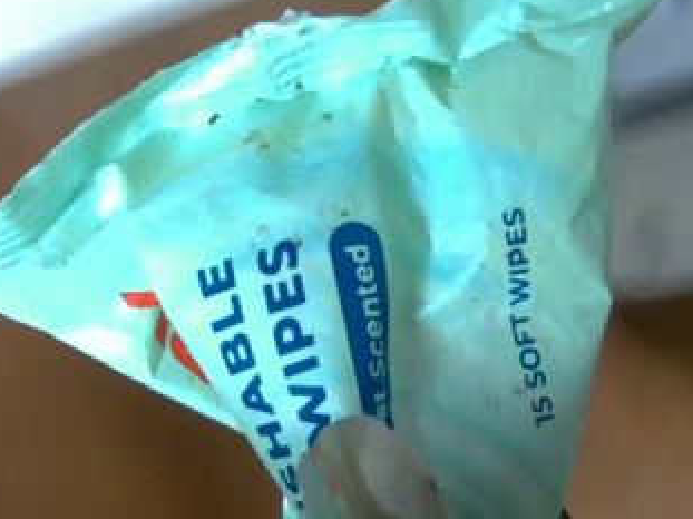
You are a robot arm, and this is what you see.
**Question:** Between the surface at (297, 359) and the surface at (281, 185), how far is it? I need it in millimeters. Tell me briefly.
**Answer:** It's about 18 millimeters.

**Question:** Which one is more distant from the lens: the surface at (259, 399) or the surface at (654, 139)? Tell me briefly.
**Answer:** Looks like the surface at (654, 139).

**Question:** I need to know which is nearer the camera, the surface at (297, 359) or the surface at (143, 18). Tell me briefly.
**Answer:** Pretty sure it's the surface at (297, 359).

**Question:** How far does the camera sit from the surface at (41, 482)? I need it in millimeters. Tell me briefly.
**Answer:** It's roughly 328 millimeters from the lens.

**Question:** Need depth of the surface at (651, 72) from the camera. I need it in millimeters. Tell me briefly.
**Answer:** I'd say 238 millimeters.

**Question:** What depth does the camera see the surface at (281, 185) at? I need it in millimeters. Tell me briefly.
**Answer:** 77 millimeters.

**Question:** What is the true 3D distance from the surface at (651, 72) to the surface at (143, 18)? I need it in millimeters. Tell me briefly.
**Answer:** Around 245 millimeters, point to point.

